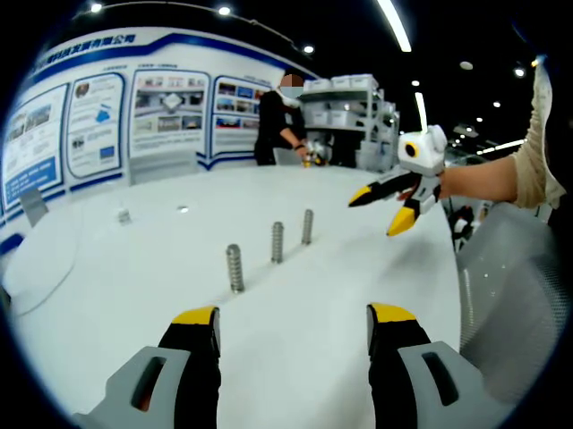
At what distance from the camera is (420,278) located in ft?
0.736

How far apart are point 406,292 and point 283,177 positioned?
2.650ft

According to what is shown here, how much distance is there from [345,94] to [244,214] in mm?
2552

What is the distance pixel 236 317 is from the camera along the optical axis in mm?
166

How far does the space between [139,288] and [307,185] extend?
0.682 metres

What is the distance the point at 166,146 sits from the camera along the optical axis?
1.629 m

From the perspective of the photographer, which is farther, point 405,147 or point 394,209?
point 394,209

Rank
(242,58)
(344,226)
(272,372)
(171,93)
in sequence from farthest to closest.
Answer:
1. (242,58)
2. (171,93)
3. (344,226)
4. (272,372)

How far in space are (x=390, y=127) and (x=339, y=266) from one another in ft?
11.635

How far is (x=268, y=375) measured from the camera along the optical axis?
11.0cm

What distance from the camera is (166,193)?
0.578m

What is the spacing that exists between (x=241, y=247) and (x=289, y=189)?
16.54 inches

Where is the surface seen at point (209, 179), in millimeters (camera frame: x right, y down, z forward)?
(-375, -187, 827)

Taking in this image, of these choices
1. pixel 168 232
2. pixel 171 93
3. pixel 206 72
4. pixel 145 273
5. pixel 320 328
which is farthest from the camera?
pixel 206 72

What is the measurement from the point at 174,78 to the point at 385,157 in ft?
10.839

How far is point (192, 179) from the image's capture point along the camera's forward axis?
0.834 metres

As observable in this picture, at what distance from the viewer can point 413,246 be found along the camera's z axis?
315 millimetres

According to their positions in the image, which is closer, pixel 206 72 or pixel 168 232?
pixel 168 232

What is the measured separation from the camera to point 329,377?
0.109m

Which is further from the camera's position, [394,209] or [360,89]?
[360,89]

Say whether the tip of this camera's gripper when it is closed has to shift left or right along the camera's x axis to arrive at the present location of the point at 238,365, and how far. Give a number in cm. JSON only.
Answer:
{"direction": "left", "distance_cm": 4.5}

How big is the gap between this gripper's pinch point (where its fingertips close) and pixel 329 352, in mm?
68

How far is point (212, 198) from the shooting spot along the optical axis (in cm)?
52.9

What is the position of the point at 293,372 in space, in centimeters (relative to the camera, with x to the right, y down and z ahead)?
(0.3, 12.2, 11.5)

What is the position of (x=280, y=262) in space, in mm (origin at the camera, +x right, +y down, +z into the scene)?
(-13, 61, 261)

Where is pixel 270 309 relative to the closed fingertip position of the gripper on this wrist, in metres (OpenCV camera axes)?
(-0.023, 0.036, 0.065)

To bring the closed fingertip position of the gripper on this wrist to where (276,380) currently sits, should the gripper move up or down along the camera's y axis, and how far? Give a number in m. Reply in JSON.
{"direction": "down", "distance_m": 0.066}
